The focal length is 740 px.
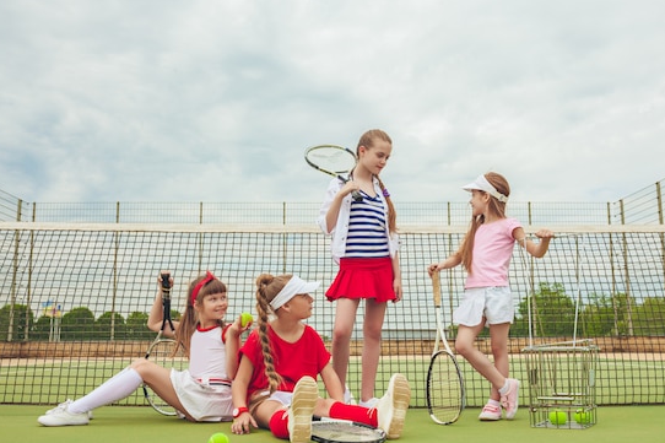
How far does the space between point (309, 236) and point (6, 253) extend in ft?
13.2

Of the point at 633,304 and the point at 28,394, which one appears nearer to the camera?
the point at 28,394

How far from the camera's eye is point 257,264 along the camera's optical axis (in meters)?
7.12

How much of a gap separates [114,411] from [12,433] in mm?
1280

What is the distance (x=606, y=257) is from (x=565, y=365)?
2.79 metres

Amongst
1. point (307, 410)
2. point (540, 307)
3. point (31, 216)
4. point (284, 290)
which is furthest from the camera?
point (31, 216)

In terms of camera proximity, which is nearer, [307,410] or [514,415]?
[307,410]

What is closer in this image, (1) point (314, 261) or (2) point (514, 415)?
(2) point (514, 415)

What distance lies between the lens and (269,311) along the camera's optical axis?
4162 millimetres

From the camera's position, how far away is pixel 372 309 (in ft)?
15.1

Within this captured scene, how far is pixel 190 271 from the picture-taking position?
695cm

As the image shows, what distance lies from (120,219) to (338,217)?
9.54 m

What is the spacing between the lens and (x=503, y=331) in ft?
15.6

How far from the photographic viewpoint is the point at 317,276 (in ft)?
23.5

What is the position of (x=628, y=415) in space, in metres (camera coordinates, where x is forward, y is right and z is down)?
(4.80, 1.94, 1.27)

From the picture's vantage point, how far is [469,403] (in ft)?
19.5

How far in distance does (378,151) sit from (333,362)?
1329 millimetres

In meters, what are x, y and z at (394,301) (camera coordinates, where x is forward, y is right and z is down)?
(4.57, 0.38, 0.49)

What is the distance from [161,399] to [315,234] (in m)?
2.47

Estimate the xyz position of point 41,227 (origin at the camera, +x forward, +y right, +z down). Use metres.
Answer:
(6.75, -2.63, 0.06)

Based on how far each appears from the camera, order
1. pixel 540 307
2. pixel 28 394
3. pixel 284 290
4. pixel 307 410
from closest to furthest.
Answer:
pixel 307 410 < pixel 284 290 < pixel 28 394 < pixel 540 307

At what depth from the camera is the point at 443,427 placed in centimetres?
425

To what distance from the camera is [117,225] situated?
21.9 ft
